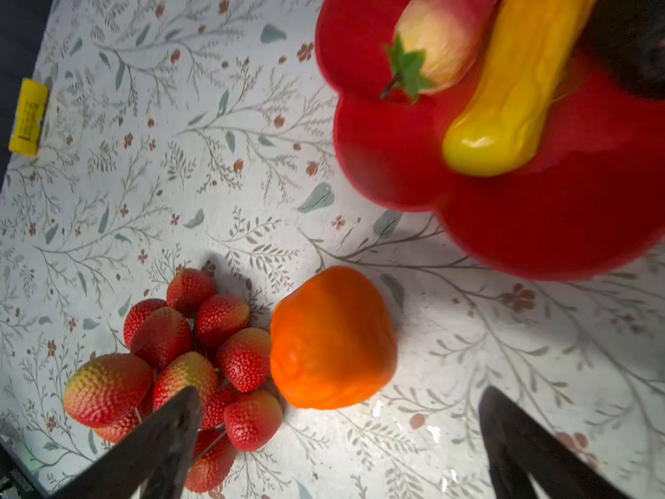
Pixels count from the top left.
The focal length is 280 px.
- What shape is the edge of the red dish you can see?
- Scalloped, with rounded lobes
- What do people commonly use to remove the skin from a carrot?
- A vegetable peeler
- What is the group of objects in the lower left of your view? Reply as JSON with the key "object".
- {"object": "bunch of artificial strawberries"}
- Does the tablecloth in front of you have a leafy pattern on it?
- Yes, it does.
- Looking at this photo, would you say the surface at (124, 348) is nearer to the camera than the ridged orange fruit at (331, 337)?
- No.
